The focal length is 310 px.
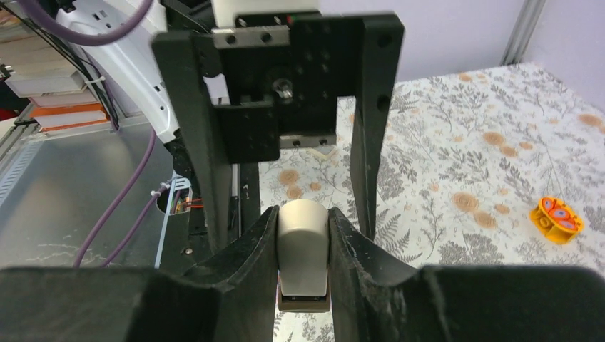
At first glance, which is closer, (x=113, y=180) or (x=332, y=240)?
(x=332, y=240)

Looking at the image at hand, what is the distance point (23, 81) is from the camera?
679mm

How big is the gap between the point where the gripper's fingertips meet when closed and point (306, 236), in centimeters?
3.1

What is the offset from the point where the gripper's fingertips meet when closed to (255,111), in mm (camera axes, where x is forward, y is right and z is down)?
(50, -31, -59)

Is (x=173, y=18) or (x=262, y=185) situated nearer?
(x=173, y=18)

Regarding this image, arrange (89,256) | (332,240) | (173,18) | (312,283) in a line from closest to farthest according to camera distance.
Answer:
(332,240) → (312,283) → (173,18) → (89,256)

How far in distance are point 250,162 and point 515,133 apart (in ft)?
1.935

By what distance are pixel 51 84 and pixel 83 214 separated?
0.349 m

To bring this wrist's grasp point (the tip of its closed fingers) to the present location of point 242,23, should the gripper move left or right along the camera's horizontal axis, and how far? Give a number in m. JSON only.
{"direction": "left", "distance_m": 0.034}

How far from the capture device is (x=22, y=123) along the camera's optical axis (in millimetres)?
786

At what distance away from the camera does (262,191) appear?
1.832ft

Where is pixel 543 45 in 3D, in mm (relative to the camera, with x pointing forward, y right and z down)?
(729, 568, -308)

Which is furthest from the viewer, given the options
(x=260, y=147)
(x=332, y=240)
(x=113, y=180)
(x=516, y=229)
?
(x=113, y=180)

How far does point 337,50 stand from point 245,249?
0.429 ft

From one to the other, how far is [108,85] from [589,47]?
1044 mm

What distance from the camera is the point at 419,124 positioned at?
0.644 metres

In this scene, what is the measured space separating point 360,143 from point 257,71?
7.9cm

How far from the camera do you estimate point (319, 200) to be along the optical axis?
53.3 centimetres

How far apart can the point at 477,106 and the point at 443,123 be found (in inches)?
4.03

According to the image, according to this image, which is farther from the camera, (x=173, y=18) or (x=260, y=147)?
(x=173, y=18)

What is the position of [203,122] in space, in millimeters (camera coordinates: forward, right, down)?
(169, -56, -29)

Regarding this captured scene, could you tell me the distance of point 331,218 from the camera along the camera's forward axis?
124mm

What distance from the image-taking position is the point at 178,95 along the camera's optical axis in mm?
165

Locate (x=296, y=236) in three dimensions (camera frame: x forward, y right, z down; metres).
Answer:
(0.119, -0.003, 0.024)

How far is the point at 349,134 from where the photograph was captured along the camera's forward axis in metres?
0.644

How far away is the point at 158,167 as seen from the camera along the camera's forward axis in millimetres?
629

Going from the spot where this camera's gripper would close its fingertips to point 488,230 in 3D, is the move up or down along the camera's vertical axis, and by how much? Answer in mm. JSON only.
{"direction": "down", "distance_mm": 66}
